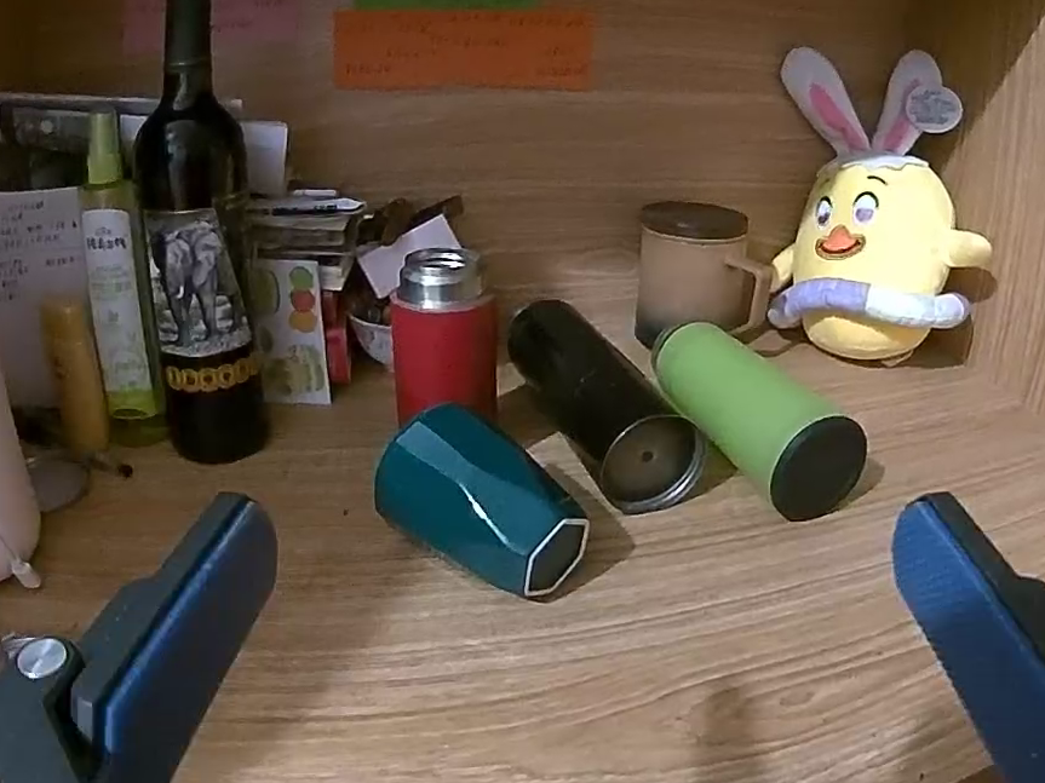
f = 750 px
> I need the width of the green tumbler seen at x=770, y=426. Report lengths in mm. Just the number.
59
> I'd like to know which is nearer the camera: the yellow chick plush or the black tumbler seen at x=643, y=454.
black tumbler
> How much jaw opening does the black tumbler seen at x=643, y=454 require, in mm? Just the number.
56
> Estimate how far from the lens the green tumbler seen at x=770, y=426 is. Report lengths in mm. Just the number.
397
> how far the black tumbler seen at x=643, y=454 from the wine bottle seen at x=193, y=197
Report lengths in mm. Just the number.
288
